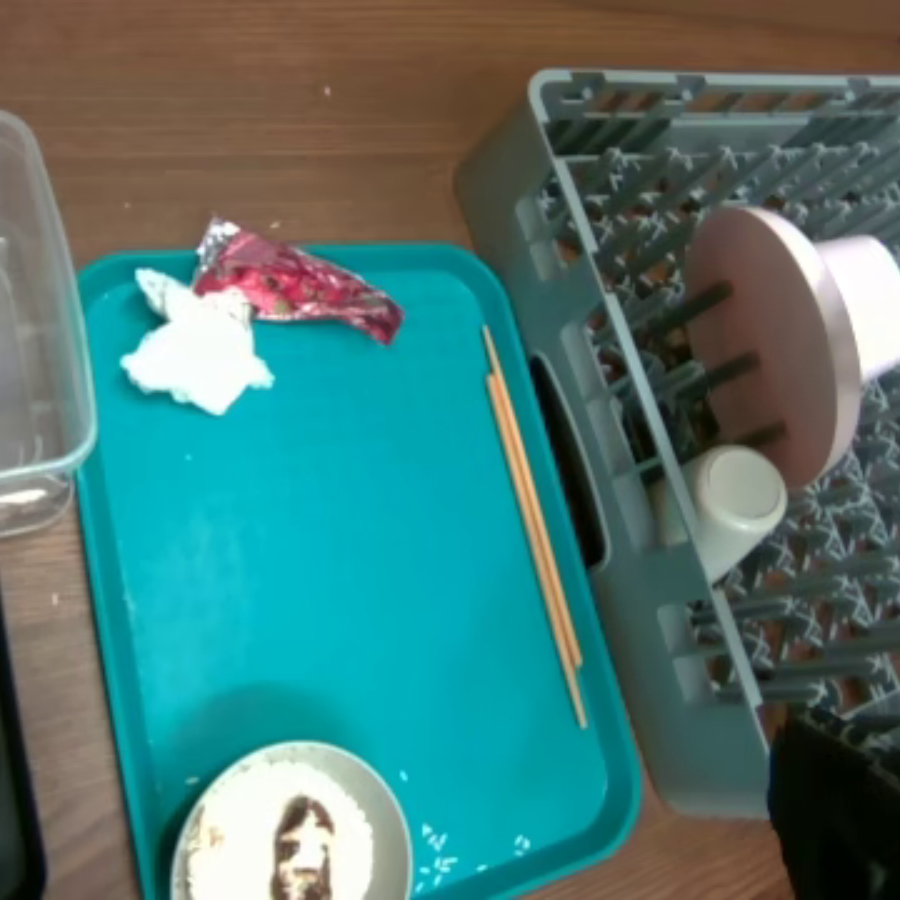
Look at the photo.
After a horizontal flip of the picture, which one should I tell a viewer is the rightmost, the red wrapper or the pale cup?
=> the red wrapper
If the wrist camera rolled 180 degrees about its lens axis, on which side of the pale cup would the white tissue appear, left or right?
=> right
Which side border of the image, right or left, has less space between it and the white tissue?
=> left
